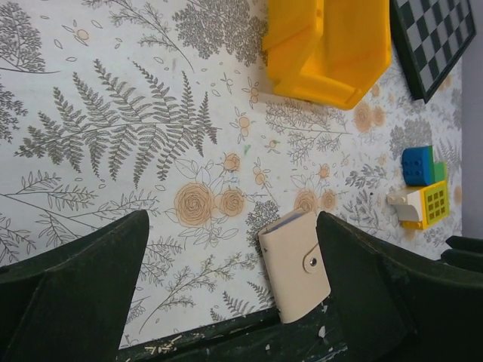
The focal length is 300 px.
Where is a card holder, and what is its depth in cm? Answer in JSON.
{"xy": [292, 256], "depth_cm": 31.7}
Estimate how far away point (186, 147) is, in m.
0.266
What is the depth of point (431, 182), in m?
0.475
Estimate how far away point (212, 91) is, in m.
0.281
